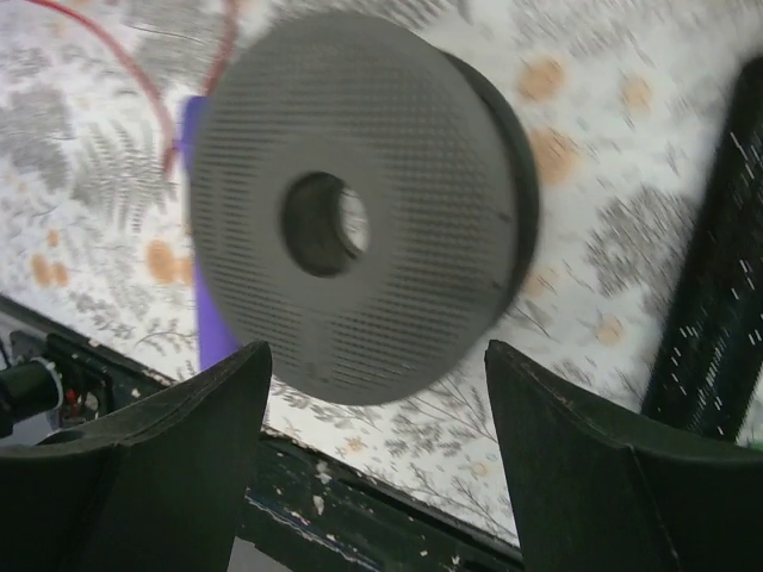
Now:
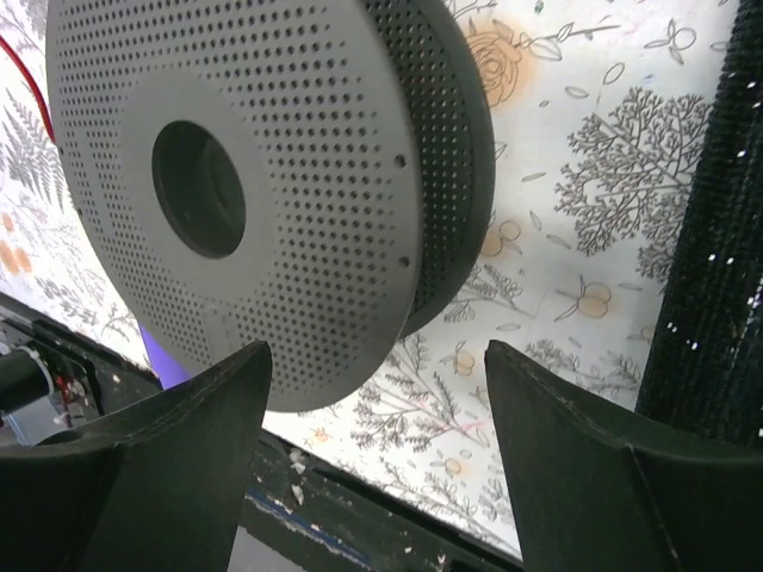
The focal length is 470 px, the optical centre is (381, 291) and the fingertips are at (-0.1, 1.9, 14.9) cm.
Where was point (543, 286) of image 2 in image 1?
[569, 319]
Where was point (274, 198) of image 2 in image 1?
[393, 233]
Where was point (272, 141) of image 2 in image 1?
[398, 194]
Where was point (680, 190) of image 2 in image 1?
[674, 256]
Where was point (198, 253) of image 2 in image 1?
[307, 272]
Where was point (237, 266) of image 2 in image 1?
[345, 283]
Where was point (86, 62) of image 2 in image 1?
[241, 121]
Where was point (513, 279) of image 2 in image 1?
[546, 312]
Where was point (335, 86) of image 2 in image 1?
[459, 161]
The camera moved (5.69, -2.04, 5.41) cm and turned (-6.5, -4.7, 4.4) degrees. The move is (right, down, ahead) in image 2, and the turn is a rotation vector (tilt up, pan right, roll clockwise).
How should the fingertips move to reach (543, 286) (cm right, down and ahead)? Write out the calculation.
Same point in image 1: (569, 319)
Lens distortion: small
With the camera's turn undone = (569, 319) rotated by (6.5, 4.7, -4.4) degrees = (615, 249)
Shift in x = 615 − 543 = 72 px
Pixels from centre = 615 − 381 = 234 px
Depth = (focal length × move right − pixels from centre × move ahead) / shift = (470 × 5.69 − 234 × 5.41) / 72 = (2674.3 − 1265.94) / 72 = 1408.36 / 72 = 19.6 cm
Right of the camera = (x − centre x) × depth / focal length = (543 − 381) × 19.6 / 470 = 6.8 cm
Down from the camera = (y − centre y) × depth / focal length = (286 − 291) × 19.6 / 470 = -0.2 cm
Offset = (right, down, depth) − fingertips = (6.8, -0.2, 19.6) − (-0.1, 1.9, 14.9) = (6.9, -2.1, 4.7) cm
Between the fingers? no
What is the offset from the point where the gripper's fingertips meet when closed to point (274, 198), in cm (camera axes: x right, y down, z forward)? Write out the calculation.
Same point in image 1: (393, 233)
Lens distortion: small
With the camera's turn undone = (393, 233) rotated by (6.5, 4.7, -4.4) degrees = (426, 175)
Shift in x = 426 − 274 = 152 px
Pixels from centre = 426 − 381 = 45 px
Depth = (focal length × move right − pixels from centre × move ahead) / shift = (470 × 5.69 − 45 × 5.41) / 152 = (2674.3 − 243.45) / 152 = 2430.85 / 152 = 16.0 cm
Right of the camera = (x − centre x) × depth / focal length = (274 − 381) × 16.0 / 470 = -3.6 cm
Down from the camera = (y − centre y) × depth / focal length = (198 − 291) × 16.0 / 470 = -3.2 cm
Offset = (right, down, depth) − fingertips = (-3.6, -3.2, 16.0) − (-0.1, 1.9, 14.9) = (-3.5, -5.1, 1.1) cm
Between the fingers? no
